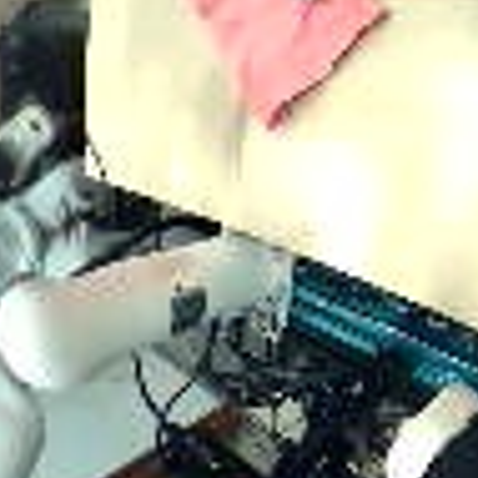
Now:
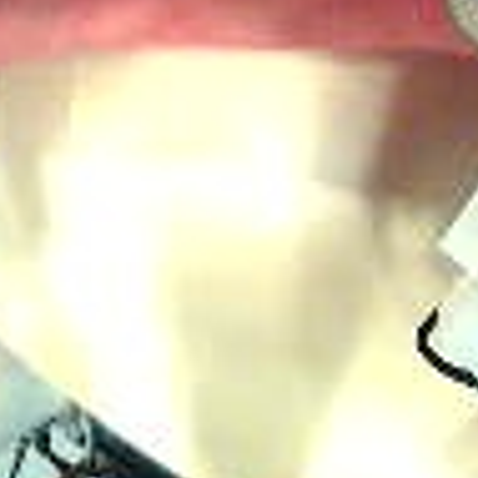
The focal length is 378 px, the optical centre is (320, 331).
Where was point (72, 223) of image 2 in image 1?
[361, 119]
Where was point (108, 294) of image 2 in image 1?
[382, 161]
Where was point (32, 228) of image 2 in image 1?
[317, 127]
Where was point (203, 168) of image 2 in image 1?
[466, 86]
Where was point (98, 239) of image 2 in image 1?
[383, 126]
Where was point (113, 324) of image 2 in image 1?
[380, 181]
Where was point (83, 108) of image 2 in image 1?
[382, 54]
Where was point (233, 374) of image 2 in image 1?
[469, 197]
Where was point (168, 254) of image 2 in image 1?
[437, 130]
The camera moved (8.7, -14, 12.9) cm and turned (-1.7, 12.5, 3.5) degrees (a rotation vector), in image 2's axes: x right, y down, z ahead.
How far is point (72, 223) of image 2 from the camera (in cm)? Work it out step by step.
Same point in image 1: (361, 119)
Lens distortion: too large to triangulate
Depth by eye ≈ 17.1 cm
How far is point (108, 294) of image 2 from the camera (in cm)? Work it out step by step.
Same point in image 1: (382, 161)
Lens distortion: too large to triangulate
Depth by eye ≈ 18.1 cm
